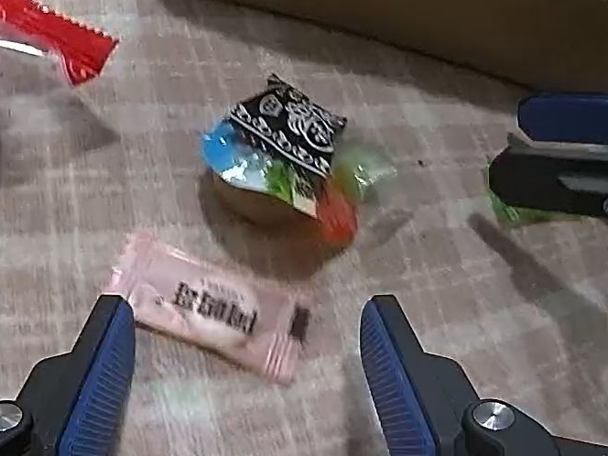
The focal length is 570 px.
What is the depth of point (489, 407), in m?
0.077
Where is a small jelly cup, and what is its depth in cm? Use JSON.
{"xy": [258, 182], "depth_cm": 12.8}
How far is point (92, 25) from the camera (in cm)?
17.1
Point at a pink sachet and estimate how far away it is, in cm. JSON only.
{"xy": [217, 310], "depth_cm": 13.2}
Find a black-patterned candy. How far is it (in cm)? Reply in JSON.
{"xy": [290, 126], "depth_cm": 14.4}
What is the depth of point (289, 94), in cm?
15.4
